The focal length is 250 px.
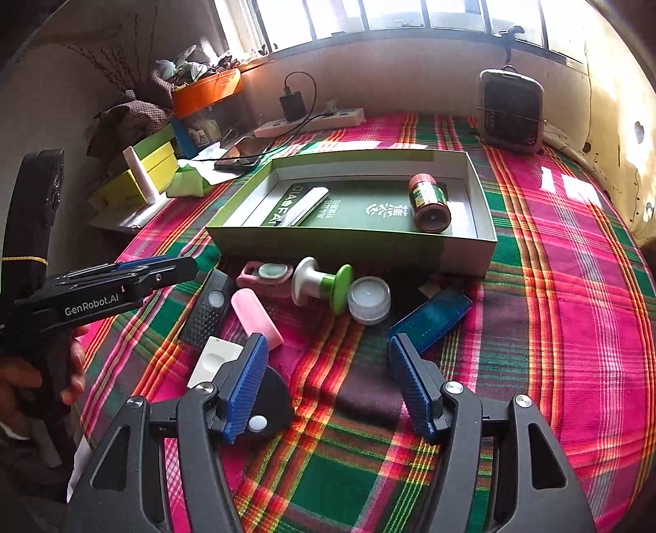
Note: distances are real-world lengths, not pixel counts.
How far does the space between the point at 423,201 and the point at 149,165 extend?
23.83 inches

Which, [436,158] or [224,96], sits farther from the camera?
[224,96]

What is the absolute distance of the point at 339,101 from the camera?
0.527 m

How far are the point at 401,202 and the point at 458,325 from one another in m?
0.140

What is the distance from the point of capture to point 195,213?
335 millimetres

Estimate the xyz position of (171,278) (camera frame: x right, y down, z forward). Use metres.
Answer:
(-0.108, 0.002, 0.154)

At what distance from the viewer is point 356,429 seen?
0.117 m

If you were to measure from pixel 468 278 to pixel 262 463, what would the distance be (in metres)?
0.182

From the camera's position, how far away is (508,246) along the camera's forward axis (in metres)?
0.173

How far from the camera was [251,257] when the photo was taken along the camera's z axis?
0.749 ft

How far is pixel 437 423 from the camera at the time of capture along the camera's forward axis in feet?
0.199

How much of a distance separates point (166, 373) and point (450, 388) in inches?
7.79

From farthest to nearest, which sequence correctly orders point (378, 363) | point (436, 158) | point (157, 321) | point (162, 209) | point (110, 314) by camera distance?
point (162, 209)
point (436, 158)
point (157, 321)
point (378, 363)
point (110, 314)

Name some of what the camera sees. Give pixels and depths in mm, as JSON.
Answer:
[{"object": "green box", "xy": [352, 245], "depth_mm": 179}]

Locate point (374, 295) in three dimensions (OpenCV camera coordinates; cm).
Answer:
(2.9, 1.3, 15.3)

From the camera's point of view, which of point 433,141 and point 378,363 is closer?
point 378,363

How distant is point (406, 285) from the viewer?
172 mm

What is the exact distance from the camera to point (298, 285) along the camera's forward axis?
160mm
